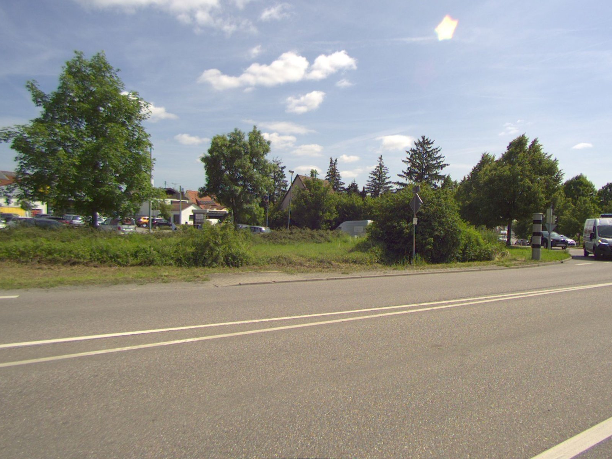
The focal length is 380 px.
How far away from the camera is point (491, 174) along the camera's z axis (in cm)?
3328

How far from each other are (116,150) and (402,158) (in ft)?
189

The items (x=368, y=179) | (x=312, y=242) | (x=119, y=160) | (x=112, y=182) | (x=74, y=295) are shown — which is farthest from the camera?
(x=368, y=179)

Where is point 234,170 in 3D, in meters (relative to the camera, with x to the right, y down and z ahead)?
(-4.82, -3.87, 25.67)

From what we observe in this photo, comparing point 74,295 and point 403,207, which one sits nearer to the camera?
point 74,295

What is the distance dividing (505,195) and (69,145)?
32.2m

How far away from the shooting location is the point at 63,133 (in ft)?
57.7

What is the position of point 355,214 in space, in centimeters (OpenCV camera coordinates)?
(674, -195, 5068)

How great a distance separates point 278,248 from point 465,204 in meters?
25.3

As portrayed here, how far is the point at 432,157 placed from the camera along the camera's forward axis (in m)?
66.7

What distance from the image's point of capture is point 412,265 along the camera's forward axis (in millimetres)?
14322

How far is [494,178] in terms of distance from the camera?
3278 cm

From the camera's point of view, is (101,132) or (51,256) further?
(101,132)

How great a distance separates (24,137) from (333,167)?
59.6 metres

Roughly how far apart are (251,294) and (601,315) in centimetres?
672

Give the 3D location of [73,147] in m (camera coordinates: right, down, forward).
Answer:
(-10.77, -3.63, 17.64)

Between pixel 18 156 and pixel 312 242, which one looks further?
pixel 312 242

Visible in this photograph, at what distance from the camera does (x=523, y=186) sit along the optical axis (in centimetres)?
3190

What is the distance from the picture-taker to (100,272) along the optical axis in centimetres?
1241

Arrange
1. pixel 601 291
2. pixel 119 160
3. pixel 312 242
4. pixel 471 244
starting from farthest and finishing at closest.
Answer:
pixel 312 242 > pixel 471 244 > pixel 119 160 > pixel 601 291

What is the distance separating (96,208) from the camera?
19813mm

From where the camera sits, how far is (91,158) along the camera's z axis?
20.1 metres

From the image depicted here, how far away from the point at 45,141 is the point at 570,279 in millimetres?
21520
